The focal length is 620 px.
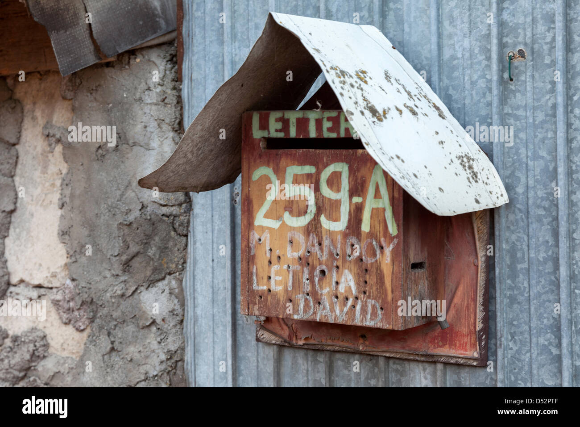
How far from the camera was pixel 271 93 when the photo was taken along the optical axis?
2248 millimetres

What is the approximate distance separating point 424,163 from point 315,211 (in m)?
0.44

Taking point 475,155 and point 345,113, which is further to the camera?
point 475,155

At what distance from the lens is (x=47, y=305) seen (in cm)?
296

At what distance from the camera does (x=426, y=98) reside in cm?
217

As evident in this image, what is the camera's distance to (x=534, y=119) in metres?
2.16

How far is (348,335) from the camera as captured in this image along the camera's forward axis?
2.42 metres

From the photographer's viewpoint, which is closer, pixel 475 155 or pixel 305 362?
pixel 475 155

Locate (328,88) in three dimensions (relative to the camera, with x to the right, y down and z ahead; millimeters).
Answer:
(148, -485, 2400)

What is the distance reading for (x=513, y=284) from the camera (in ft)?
7.22

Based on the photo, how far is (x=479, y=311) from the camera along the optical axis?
7.30ft

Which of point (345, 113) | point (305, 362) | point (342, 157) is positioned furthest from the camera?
point (305, 362)

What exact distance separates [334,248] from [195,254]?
0.99 metres

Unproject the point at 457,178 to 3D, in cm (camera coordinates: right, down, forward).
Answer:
(52, -11, 192)

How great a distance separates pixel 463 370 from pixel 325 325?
21.4 inches

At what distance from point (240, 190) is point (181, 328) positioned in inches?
29.1

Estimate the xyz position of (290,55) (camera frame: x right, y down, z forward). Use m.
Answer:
(0.00, -0.53, 2.06)

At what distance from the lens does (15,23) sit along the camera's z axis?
3004 mm

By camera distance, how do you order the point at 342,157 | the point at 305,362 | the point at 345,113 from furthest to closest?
the point at 305,362, the point at 342,157, the point at 345,113

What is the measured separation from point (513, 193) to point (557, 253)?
25cm

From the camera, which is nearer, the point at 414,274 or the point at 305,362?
the point at 414,274

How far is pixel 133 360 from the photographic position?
289 cm

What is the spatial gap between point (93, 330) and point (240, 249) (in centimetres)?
82
